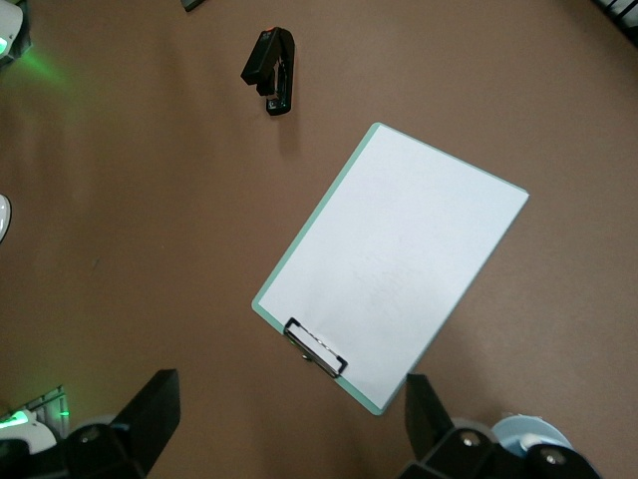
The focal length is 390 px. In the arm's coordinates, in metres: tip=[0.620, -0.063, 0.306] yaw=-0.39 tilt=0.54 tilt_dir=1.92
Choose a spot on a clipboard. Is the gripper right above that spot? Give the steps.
Clipboard: at (411, 220)
Where the gripper would land: (411, 359)
Error right in the image ≈ 0.012 m
Error up in the image ≈ 0.166 m
Image right, in the arm's axes = (cos(yaw), sin(yaw)) = (cos(-0.39), sin(-0.39)) = (0.925, -0.380)
Image up, in the arm's axes = (-sin(yaw), cos(yaw)) = (0.380, 0.925)
Move = error right × image right + error up × image up = 0.012 × (0.925, -0.380) + 0.166 × (0.380, 0.925) = (0.074, 0.149) m
New position = tip + move = (0.620, -0.063) + (0.074, 0.149) = (0.694, 0.086) m
Distance to move = √(0.074² + 0.149²) = 0.166 m
Lined up (within 0.02 m)? 0.166 ≥ 0.02, so no
